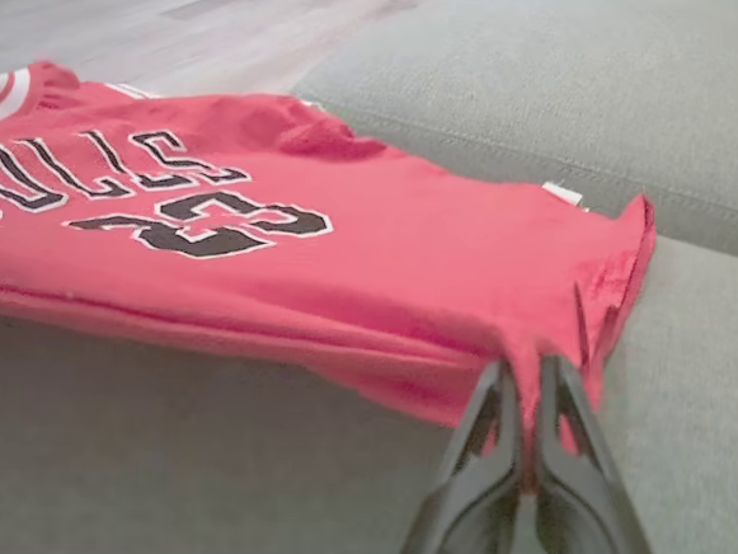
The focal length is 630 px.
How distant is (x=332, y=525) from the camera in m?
0.194

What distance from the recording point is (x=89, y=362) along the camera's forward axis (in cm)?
25.2

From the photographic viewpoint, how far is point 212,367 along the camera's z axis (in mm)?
246

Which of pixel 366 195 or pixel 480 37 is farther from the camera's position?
pixel 480 37

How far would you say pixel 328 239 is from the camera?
0.910 feet

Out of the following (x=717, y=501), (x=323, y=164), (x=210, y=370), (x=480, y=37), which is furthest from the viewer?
(x=480, y=37)

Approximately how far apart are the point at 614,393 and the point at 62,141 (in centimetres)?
28.8

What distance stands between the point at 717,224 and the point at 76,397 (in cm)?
42.5

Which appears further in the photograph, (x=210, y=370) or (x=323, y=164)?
(x=323, y=164)

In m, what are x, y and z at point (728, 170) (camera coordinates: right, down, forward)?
(0.281, -0.087, 0.454)

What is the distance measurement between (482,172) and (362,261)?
0.290 metres

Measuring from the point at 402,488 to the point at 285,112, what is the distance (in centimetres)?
26.9

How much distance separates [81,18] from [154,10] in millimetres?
172

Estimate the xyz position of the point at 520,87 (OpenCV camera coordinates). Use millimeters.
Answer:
(132, -169, 553)

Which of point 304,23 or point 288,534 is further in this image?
point 304,23

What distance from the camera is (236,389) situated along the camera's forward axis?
9.36 inches

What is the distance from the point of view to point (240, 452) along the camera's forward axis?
217mm

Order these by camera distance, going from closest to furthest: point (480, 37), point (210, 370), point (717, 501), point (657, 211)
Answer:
1. point (717, 501)
2. point (210, 370)
3. point (657, 211)
4. point (480, 37)

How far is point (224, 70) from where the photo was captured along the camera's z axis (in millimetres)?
1543

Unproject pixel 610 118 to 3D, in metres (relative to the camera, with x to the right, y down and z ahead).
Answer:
(0.201, -0.136, 0.509)

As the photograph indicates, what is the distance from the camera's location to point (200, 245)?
0.862ft

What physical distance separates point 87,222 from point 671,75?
512 mm

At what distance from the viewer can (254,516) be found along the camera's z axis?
0.198 m
